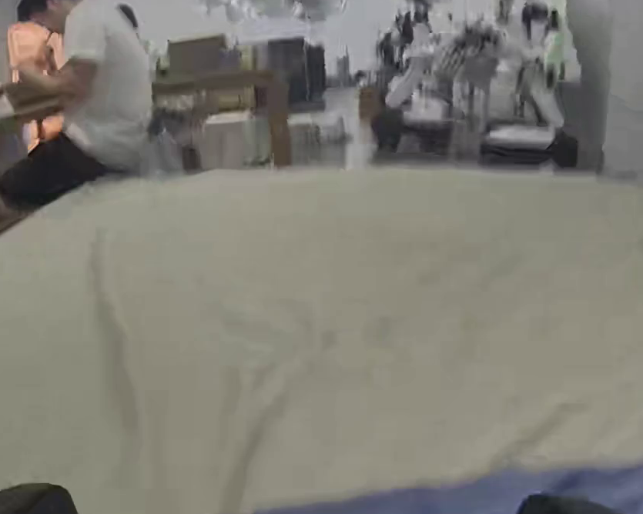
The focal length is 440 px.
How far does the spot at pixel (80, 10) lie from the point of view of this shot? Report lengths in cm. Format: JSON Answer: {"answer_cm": 124.1}
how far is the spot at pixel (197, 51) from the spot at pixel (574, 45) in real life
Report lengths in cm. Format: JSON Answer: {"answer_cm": 305.0}
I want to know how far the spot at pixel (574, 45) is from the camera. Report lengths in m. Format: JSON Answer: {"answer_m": 3.072}
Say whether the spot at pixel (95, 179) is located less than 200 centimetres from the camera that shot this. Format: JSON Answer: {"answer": true}
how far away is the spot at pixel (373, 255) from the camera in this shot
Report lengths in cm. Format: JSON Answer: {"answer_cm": 61.5}
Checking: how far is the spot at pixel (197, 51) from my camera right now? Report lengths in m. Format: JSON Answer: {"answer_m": 1.990}
